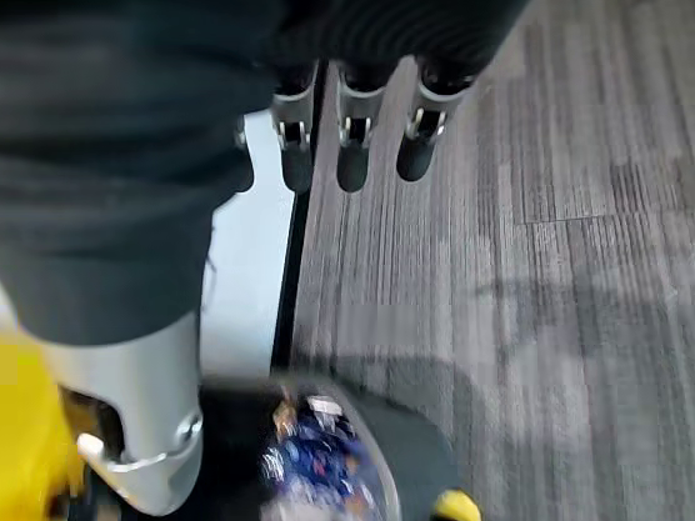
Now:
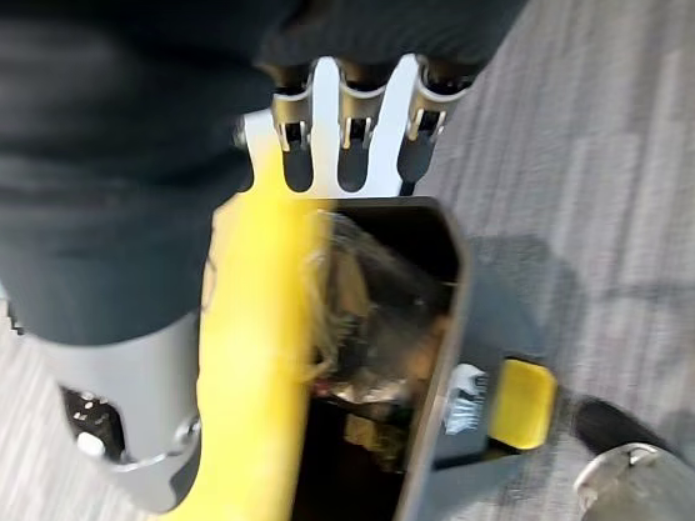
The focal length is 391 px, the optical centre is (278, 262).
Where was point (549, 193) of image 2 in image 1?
[425, 294]
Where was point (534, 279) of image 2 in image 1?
[429, 386]
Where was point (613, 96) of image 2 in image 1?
[461, 202]
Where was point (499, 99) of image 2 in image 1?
[364, 204]
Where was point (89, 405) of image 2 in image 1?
on the gripper
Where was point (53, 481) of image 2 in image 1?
out of view
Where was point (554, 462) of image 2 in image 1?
out of view
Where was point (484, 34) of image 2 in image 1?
on the gripper
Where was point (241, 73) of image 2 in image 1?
on the gripper
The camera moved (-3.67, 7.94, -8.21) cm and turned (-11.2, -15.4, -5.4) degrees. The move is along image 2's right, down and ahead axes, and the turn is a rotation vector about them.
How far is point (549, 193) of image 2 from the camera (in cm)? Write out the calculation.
In image 1: (425, 294)
Lens distortion: small
With the camera's turn undone = (425, 294) rotated by (11.2, 15.4, 5.4) degrees = (561, 237)
Shift in y = 237 - 193 = 44 px
Pixels from centre = 237 - 262 = -25 px
Depth = (focal length * move down - pixels from centre * move ahead) / shift = (391 * 7.94 - (-25) * (-8.21)) / 44 = (3104.54 - 205.25) / 44 = 2899.29 / 44 = 65.9 cm
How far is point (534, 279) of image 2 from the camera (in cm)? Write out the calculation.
In image 1: (429, 386)
Lens distortion: small
With the camera's turn undone = (429, 386) rotated by (11.2, 15.4, 5.4) degrees = (545, 338)
Shift in y = 338 - 279 = 59 px
Pixels from centre = 338 - 262 = 76 px
Depth = (focal length * move down - pixels from centre * move ahead) / shift = (391 * 7.94 - 76 * (-8.21)) / 59 = (3104.54 - (-623.96)) / 59 = 3728.5 / 59 = 63.2 cm
